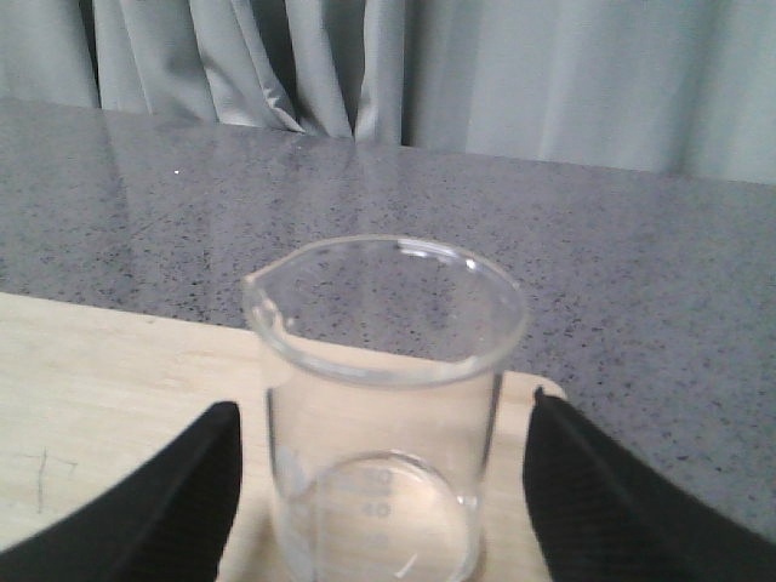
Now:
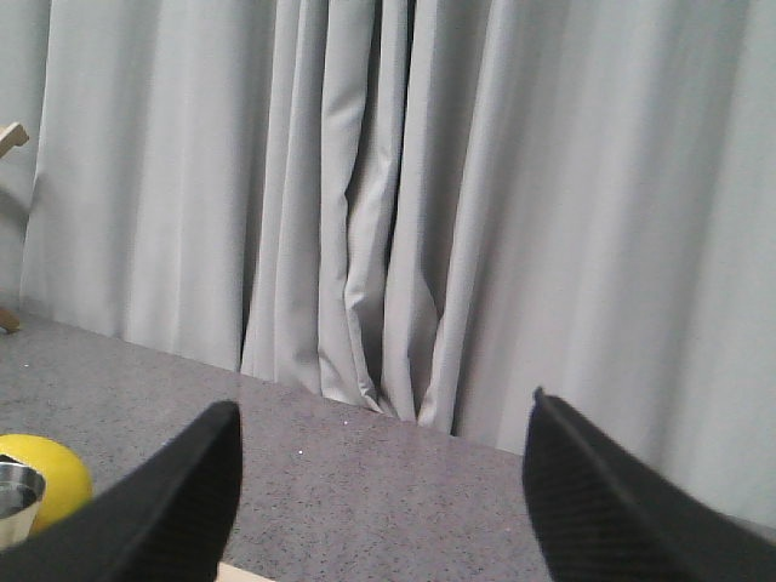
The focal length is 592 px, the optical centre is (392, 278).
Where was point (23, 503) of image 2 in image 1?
out of view
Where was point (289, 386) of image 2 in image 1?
[169, 114]
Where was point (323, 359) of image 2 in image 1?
[210, 69]
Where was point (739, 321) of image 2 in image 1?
out of view
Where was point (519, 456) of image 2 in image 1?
[497, 156]
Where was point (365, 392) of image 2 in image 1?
[275, 102]
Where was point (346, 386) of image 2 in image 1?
[247, 101]
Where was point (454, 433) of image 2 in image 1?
[405, 144]
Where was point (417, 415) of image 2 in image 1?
[353, 127]
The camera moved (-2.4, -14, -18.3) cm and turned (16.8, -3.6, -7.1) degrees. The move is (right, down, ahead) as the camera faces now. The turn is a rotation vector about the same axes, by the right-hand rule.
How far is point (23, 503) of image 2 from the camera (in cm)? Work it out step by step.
In image 1: out of view, so can't triangulate
Depth ≈ 26.9 cm
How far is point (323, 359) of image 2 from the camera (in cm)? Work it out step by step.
In image 1: (210, 69)
Lens distortion: small
Without the rotation = (210, 69) rotated by (-16.8, 3.6, 7.1) degrees = (274, 235)
Disparity in y = 235 − 359 = -124 px
Pixels from centre = 235 − 278 = -43 px
Depth = (focal length × move down − pixels from centre × move ahead) / disparity = (592 × (-14) − (-43) × (-18.3)) / (-124) = (-8288 − 786.9) / (-124) = -9074.9 / (-124) = 73.2 cm
